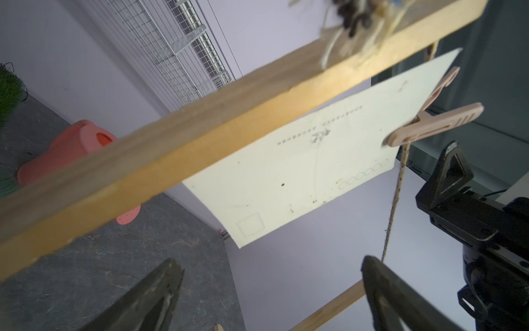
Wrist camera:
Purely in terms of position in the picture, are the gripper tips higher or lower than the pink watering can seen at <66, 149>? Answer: Lower.
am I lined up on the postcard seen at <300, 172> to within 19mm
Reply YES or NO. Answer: NO.
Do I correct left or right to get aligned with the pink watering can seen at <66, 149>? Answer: Left.
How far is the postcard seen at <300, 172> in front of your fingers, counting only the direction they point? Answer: 39mm.
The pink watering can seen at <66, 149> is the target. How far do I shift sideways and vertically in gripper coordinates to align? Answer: 313mm left and 24mm down.
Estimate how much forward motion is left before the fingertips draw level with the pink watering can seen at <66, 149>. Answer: 205mm.
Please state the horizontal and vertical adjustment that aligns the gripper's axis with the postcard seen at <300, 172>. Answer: 21mm right and 31mm up.
